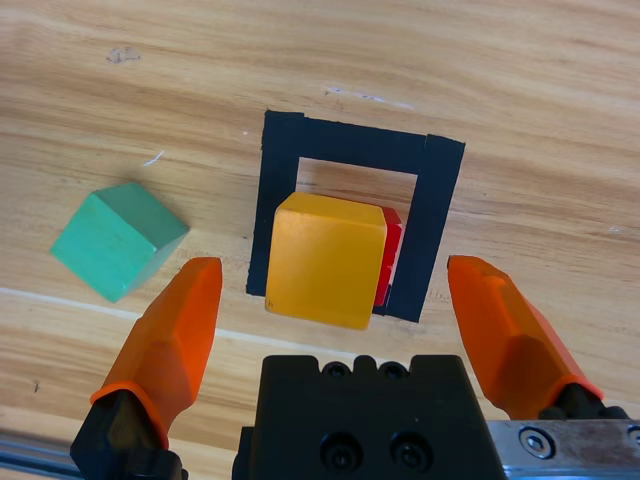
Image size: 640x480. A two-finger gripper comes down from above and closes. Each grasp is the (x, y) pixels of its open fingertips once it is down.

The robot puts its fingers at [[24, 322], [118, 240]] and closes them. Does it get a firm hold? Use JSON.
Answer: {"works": false, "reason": "finger_hits_object"}

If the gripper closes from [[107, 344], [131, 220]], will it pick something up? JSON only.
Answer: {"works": false, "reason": "finger_hits_object"}

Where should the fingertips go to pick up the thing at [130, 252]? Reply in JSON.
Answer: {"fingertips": [[64, 194], [191, 290]]}

